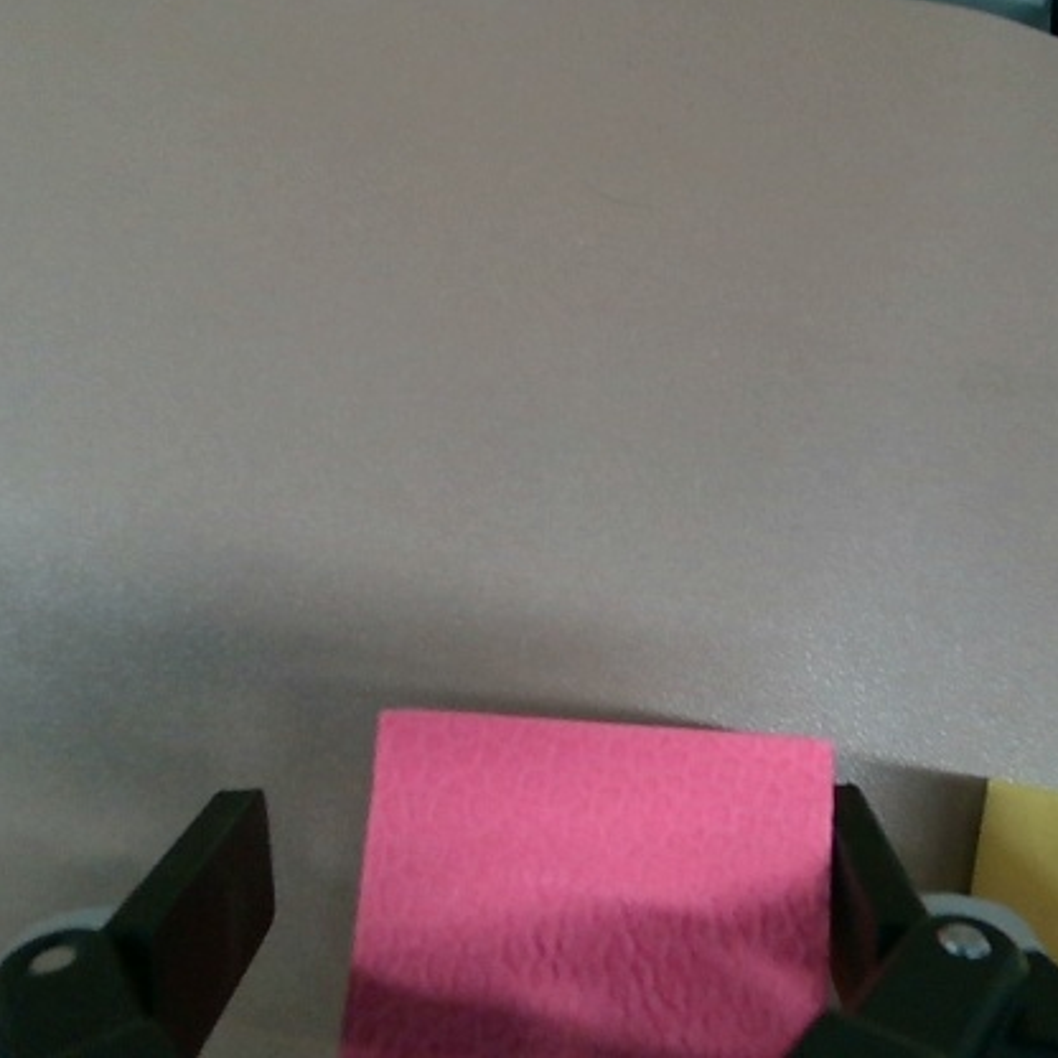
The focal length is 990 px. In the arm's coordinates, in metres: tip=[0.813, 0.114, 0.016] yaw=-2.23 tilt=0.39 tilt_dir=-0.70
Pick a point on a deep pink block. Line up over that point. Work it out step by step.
Deep pink block: at (604, 891)
Spot straight below the gripper: (541, 809)
Error right in the picture ≈ 0.010 m
Error up in the picture ≈ -0.006 m
Picture right, in the arm's axes = (cos(yaw), sin(yaw)) = (cos(-2.23), sin(-2.23)) = (-0.612, -0.790)
Picture up, in the arm's axes = (-sin(yaw), cos(yaw)) = (0.790, -0.612)
Move = error right × picture right + error up × picture up = 0.010 × (-0.612, -0.790) + (-0.006) × (0.790, -0.612) = (-0.011, -0.004) m
Goal = tip + move = (0.813, 0.114) + (-0.011, -0.004) = (0.802, 0.110) m
Distance to move = √((-0.011)² + (-0.004)²) = 0.012 m
Lined up before moving (within 0.02 m)? 0.012 < 0.02, so yes
